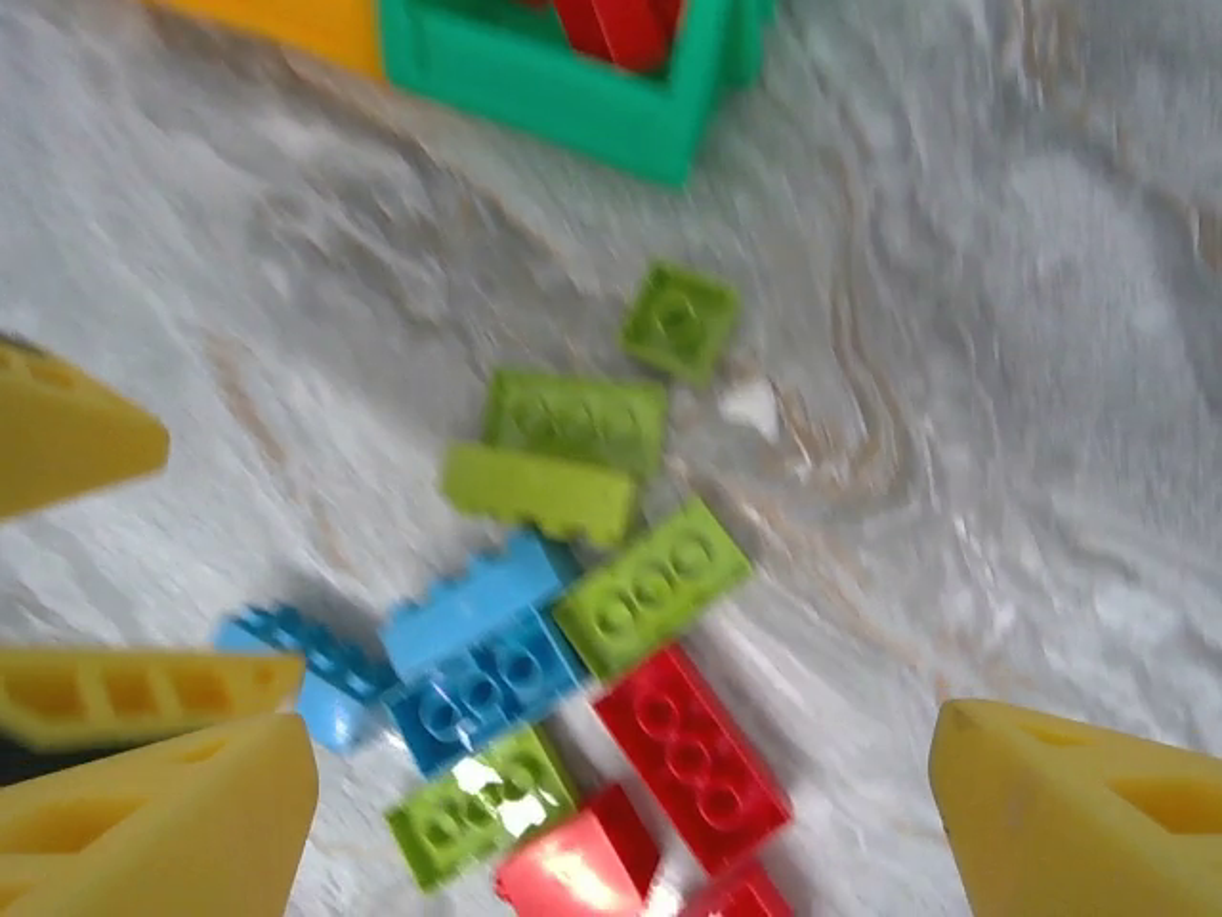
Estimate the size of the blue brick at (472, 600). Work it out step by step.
Actual size: about 6.8 cm
Opposite edges: (385, 648), (566, 549)
Size in pixels = sqrt((566 - 385)^2 + (648 - 549)^2) = 206 px
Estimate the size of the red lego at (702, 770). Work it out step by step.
Actual size: about 6.3 cm
Opposite edges: (634, 671), (756, 847)
Size in pixels = sqrt((756 - 634)^2 + (847 - 671)^2) = 214 px
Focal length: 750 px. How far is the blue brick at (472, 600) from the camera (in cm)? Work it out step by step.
Depth = focal length * actual size / size in pixels = 750 * 6.8 / 206 = 24.8 cm
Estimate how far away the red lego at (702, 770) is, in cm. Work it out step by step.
Depth = focal length * actual size / size in pixels = 750 * 6.3 / 214 = 22.1 cm
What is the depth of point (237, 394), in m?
0.306
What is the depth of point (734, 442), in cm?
25.9
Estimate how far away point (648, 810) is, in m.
0.251
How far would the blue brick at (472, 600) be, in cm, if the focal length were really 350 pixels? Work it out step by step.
Depth = focal length * actual size / size in pixels = 350 * 6.8 / 206 = 11.6 cm
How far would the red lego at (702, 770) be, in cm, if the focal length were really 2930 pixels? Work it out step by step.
Depth = focal length * actual size / size in pixels = 2930 * 6.3 / 214 = 86.3 cm
